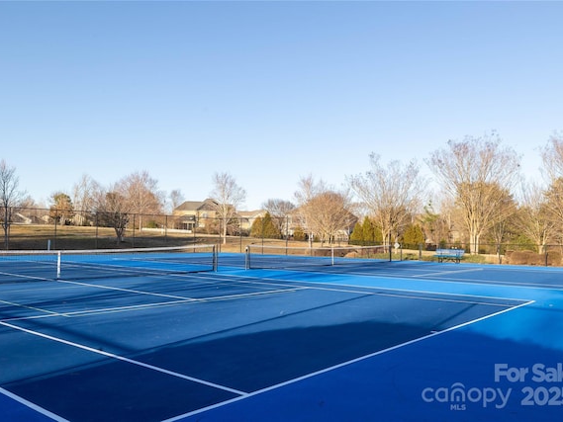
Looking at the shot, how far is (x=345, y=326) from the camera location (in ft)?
31.0

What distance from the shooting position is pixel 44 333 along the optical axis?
27.3 ft

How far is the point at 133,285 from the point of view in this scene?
53.4ft

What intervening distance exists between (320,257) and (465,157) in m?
14.9

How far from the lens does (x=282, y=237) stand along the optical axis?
62.0m

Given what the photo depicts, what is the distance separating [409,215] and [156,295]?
113 ft

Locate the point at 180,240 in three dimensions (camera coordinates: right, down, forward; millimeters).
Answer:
(-9883, 2909, 47220)

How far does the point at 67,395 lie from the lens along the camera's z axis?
5.18 metres

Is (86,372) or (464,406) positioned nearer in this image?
(464,406)

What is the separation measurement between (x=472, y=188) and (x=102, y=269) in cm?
2923

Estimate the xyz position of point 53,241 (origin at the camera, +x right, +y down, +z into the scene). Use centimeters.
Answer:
(-1710, 231, 3620)

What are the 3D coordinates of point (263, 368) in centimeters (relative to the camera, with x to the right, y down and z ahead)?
(-24, 209, 642)

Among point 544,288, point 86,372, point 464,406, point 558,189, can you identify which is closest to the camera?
point 464,406

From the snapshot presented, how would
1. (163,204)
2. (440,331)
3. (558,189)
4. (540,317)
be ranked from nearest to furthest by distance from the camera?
(440,331), (540,317), (558,189), (163,204)

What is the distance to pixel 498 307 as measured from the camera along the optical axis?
40.3ft

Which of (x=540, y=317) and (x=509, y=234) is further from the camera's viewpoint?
(x=509, y=234)

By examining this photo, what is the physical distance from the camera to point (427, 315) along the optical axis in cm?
1082

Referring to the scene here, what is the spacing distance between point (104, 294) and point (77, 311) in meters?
3.25

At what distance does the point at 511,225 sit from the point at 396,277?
30.1 meters

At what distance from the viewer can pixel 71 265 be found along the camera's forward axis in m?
25.0

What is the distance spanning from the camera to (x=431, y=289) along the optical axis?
1637cm

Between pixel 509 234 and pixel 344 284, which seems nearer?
pixel 344 284

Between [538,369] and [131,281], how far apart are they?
1420 cm
